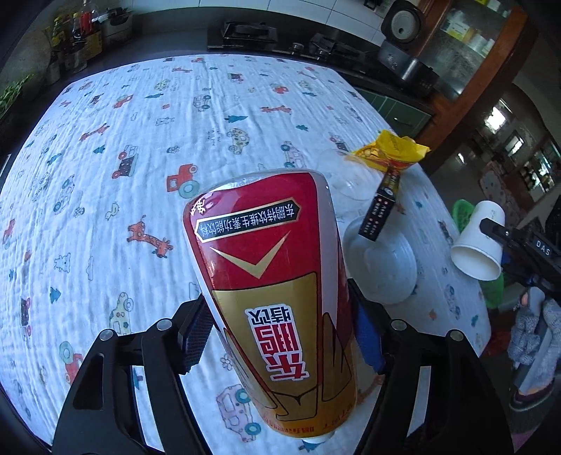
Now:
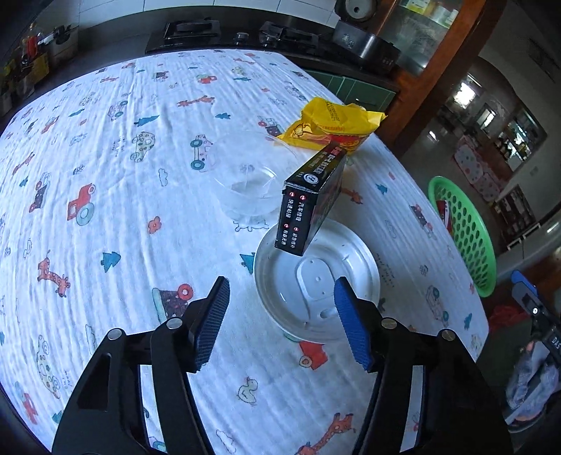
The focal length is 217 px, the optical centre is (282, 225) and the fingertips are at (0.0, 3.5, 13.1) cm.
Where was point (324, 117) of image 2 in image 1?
[389, 146]
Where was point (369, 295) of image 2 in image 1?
[407, 280]
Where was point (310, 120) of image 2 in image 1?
[379, 147]
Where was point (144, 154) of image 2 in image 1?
[241, 148]
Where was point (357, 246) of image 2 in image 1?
[403, 243]
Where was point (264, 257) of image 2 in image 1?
[347, 241]
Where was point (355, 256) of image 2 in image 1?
[400, 250]
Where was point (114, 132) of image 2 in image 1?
[206, 123]
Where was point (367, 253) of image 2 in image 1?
[409, 250]
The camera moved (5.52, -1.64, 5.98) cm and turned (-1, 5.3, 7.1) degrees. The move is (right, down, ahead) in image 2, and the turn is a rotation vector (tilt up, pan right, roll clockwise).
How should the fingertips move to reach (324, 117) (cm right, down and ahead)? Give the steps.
In image 1: (389, 146)
Lens distortion: too large to triangulate
Depth ~ 16.3 cm
Right of the camera ~ 3.5 cm
Down from the camera ~ -9.1 cm
From the fingertips = (right, down, depth) - fingertips = (3.5, -9.1, 16.3) - (0.0, 3.5, 13.1) = (3.5, -12.6, 3.2) cm
Between the fingers? no
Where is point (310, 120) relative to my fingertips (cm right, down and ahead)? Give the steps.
In image 1: (379, 147)
Lens distortion: too large to triangulate
Depth ~ 16.2 cm
Right of the camera ~ 2.3 cm
Down from the camera ~ -8.6 cm
From the fingertips = (right, down, depth) - fingertips = (2.3, -8.6, 16.2) - (0.0, 3.5, 13.1) = (2.3, -12.1, 3.1) cm
Between the fingers? no
